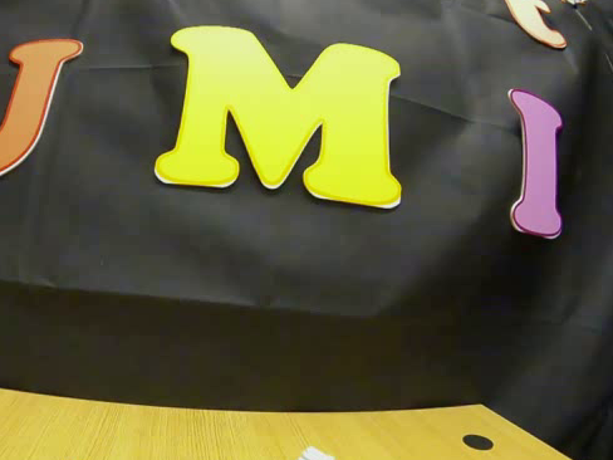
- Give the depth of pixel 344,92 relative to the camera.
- About 0.586 m from the camera.
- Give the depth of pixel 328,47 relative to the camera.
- About 0.595 m from the camera.
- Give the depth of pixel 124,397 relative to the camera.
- About 0.438 m from the camera.
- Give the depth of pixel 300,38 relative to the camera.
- About 0.583 m from the camera.
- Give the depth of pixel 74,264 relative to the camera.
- About 0.428 m from the camera.
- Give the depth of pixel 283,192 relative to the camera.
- About 0.530 m from the camera.
